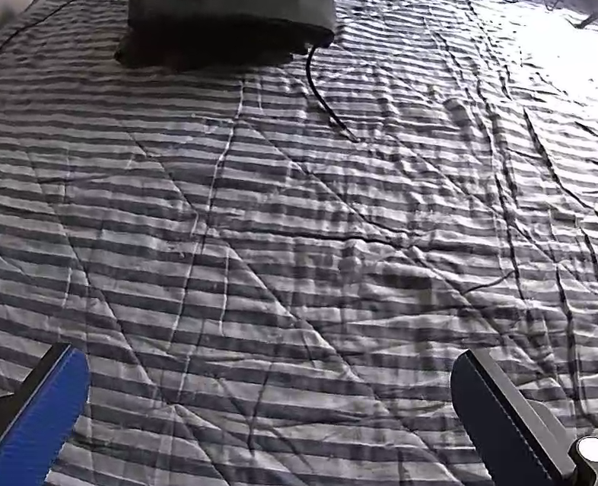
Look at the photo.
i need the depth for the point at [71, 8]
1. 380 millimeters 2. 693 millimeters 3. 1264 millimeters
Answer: 2
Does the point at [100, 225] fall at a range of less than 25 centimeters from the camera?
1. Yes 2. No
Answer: 2
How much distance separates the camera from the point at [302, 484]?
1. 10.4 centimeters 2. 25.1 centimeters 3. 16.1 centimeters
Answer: 2
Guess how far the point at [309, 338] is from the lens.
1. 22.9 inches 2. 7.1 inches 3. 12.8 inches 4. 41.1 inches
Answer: 3
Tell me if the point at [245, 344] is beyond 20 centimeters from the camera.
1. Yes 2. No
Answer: 1
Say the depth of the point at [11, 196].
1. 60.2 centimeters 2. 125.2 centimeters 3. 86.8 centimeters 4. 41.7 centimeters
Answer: 4
